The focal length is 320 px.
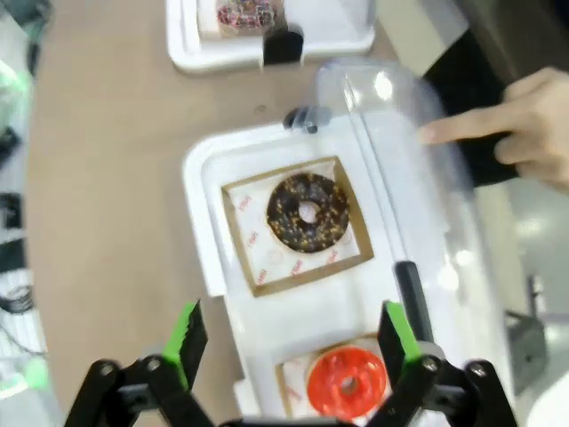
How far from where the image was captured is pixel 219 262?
0.343 metres

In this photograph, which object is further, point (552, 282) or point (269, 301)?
point (552, 282)

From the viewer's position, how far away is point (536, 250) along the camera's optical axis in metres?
1.407

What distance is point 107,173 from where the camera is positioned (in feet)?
1.207

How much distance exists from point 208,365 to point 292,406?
0.366ft

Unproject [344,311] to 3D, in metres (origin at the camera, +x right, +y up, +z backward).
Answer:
(0.071, -0.108, -0.367)

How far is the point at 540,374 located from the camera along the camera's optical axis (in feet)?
2.899

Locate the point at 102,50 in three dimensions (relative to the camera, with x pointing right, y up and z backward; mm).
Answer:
(-288, 270, -400)

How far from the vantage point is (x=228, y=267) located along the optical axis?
351 mm

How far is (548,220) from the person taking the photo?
1449mm

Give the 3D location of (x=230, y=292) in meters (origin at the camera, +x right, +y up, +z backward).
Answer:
(-0.060, -0.078, -0.345)

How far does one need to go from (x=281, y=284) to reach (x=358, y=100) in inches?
8.43

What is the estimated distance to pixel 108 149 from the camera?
0.374 m

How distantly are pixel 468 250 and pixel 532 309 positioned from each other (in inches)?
67.76

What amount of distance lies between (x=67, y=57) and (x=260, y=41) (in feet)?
1.067

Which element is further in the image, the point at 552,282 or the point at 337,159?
the point at 552,282

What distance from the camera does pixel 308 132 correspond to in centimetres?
37.6

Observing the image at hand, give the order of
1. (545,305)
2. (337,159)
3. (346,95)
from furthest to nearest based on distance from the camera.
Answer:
(545,305) → (337,159) → (346,95)

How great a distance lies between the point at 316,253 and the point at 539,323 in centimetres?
118.5

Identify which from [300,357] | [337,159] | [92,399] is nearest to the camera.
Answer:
[92,399]

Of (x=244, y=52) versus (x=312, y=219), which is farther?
(x=244, y=52)

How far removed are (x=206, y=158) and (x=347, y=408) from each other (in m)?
0.328

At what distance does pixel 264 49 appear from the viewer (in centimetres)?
38.2
